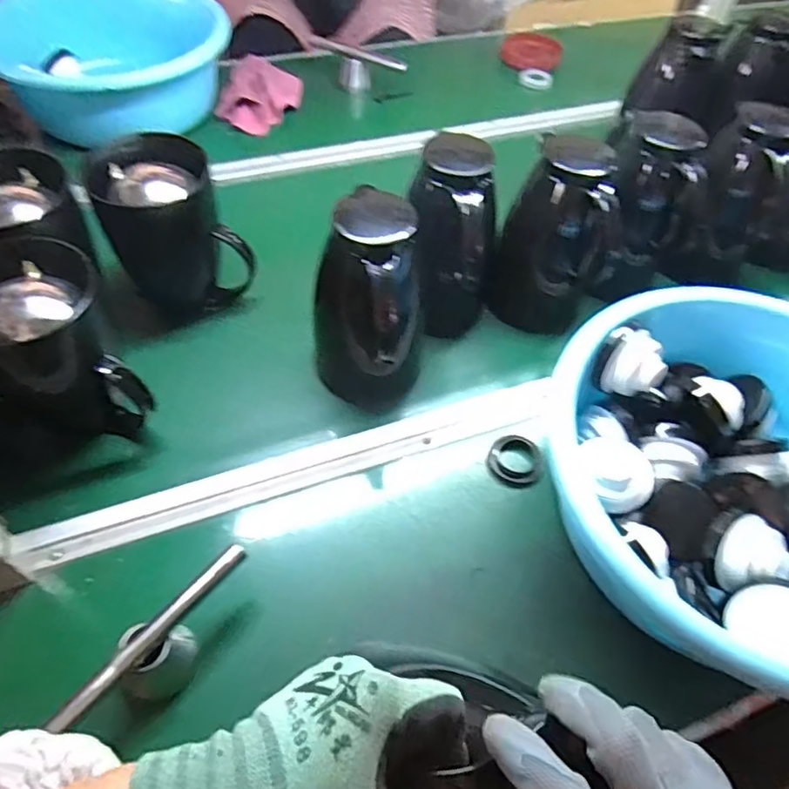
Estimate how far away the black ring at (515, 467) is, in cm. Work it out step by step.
Edge pixels: (486, 461), (541, 461)
Physical size ≈ 5.9 cm
Size in pixels = 541 - 486 = 55 px
Focal length ≈ 590 px
Distance = focal length × physical size / size in pixels = 590 × 5.9 / 55 = 63.3 cm
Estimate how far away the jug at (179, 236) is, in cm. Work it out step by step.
Edge pixels: (128, 136), (213, 313)
Physical size ≈ 22.1 cm
Size in pixels = √((213 - 128)² + (313 - 136)²) = 196 px
Distance = focal length × physical size / size in pixels = 590 × 22.1 / 196 = 66.5 cm
